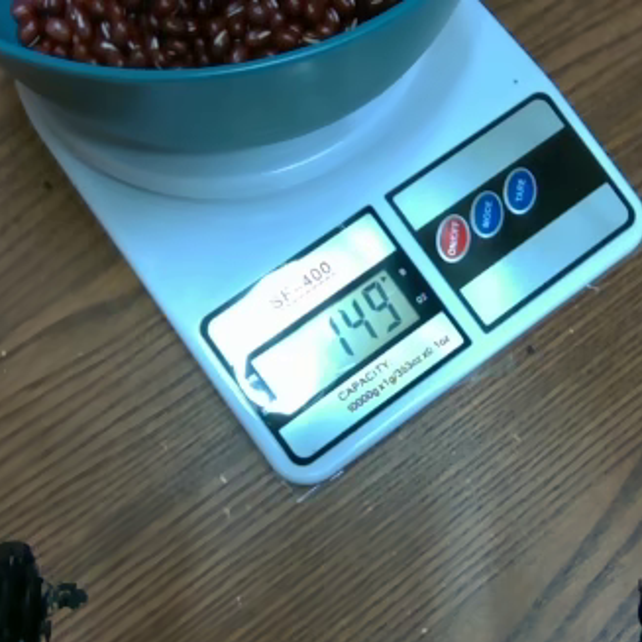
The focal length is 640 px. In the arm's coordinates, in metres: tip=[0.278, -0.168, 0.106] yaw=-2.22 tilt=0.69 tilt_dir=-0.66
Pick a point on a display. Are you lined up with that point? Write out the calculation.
Display: pixel (370, 315)
Where the gripper would land, going straight down: (350, 542)
Offset right in the image ≈ 0.005 m
Offset up in the image ≈ 0.071 m
Image right, in the arm's axes = (cos(yaw), sin(yaw)) = (cos(-2.22), sin(-2.22)) = (-0.605, -0.797)
Image up, in the arm's axes = (-sin(yaw), cos(yaw)) = (0.797, -0.605)
Move = offset right × image right + offset up × image up = 0.005 × (-0.605, -0.797) + 0.071 × (0.797, -0.605) = (0.054, -0.047) m
Goal = tip + move = (0.278, -0.168) + (0.054, -0.047) = (0.332, -0.215) m
Length of the move = √(0.054² + (-0.047)²) = 0.072 m
Lined up (within 0.02 m)? 0.072 ≥ 0.02, so no
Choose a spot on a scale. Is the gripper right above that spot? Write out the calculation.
Scale: pixel (352, 254)
Where the gripper would land, going straight down: (350, 542)
Offset right in the image ≈ -0.001 m
Offset up in the image ≈ 0.090 m
Image right, in the arm's axes = (cos(yaw), sin(yaw)) = (cos(-2.22), sin(-2.22)) = (-0.605, -0.797)
Image up, in the arm's axes = (-sin(yaw), cos(yaw)) = (0.797, -0.605)
Move = offset right × image right + offset up × image up = -0.001 × (-0.605, -0.797) + 0.090 × (0.797, -0.605) = (0.072, -0.054) m
Goal = tip + move = (0.278, -0.168) + (0.072, -0.054) = (0.350, -0.222) m
Length of the move = √(0.072² + (-0.054)²) = 0.090 m
Lined up (within 0.02 m)? 0.090 ≥ 0.02, so no
